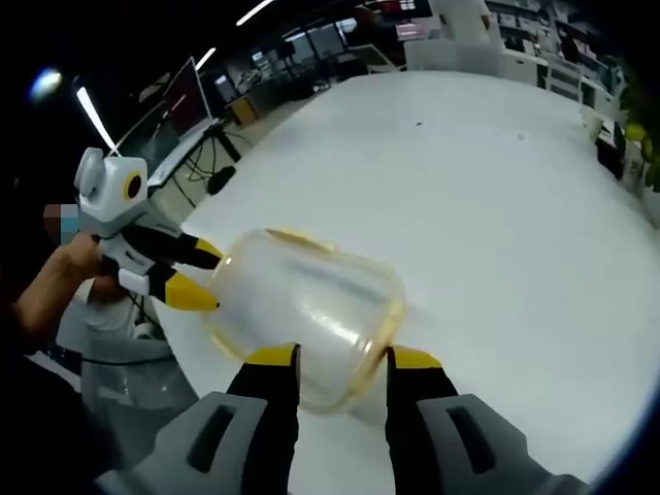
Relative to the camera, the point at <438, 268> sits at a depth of 198 millimetres.
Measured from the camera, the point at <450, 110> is 367 millimetres away.
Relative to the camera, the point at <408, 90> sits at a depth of 505 millimetres.
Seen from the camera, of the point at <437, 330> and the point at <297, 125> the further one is the point at <297, 125>.
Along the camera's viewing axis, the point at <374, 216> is 264 millimetres out.
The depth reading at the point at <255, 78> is 3511 millimetres.
